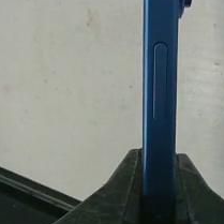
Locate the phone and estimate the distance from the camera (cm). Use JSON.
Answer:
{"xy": [161, 13], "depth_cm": 9.1}

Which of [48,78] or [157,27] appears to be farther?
[48,78]

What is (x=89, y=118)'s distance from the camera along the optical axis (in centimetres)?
26.7

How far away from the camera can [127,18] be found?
0.747 ft

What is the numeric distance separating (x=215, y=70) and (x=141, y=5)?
5.3 cm

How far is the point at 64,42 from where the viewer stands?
0.863ft

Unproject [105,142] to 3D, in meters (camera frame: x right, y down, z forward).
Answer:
(-0.003, 0.018, 0.263)

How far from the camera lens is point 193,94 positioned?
21.3cm

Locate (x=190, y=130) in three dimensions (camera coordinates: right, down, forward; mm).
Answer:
(41, 10, 220)

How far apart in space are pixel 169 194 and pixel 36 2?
0.20 m

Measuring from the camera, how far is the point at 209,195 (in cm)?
9.9

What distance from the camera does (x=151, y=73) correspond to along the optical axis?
94 mm

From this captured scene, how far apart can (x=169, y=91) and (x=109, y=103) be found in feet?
0.52

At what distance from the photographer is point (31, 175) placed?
0.32 meters

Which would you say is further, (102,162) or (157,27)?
(102,162)

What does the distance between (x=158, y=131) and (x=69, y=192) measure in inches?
8.36

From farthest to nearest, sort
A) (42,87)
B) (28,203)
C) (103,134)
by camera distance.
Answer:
(28,203) → (42,87) → (103,134)

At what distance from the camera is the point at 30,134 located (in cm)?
30.9
